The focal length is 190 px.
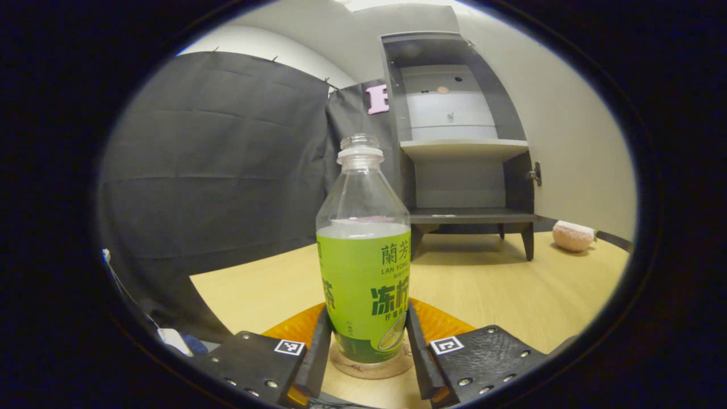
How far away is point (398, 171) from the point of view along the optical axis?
0.893 feet

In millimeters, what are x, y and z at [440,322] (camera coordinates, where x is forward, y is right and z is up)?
(83, 48, -80)

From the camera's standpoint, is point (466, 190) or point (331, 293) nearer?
point (331, 293)

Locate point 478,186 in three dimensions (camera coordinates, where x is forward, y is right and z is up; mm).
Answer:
(366, 277, 59)

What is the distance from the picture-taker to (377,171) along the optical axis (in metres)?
0.106

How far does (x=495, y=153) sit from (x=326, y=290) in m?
0.351

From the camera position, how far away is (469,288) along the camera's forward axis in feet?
0.554

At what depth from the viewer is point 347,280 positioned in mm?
86

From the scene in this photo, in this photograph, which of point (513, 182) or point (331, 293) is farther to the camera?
point (513, 182)

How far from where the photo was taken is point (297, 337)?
74 millimetres

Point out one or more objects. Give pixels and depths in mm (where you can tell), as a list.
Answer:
- wooden counter (500, 289): 145 mm
- cabinet (460, 147): 246 mm
- pink plush toy (574, 235)
- bottle (363, 261): 84 mm
- round clear coaster (370, 368)

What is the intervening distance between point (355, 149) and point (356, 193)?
32mm

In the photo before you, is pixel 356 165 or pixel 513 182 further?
pixel 513 182

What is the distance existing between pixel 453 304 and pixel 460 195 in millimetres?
315

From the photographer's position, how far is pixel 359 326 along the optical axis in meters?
0.084

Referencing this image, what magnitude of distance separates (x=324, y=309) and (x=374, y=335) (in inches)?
1.75

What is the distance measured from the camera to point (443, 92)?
0.385 m

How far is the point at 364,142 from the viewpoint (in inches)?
4.20
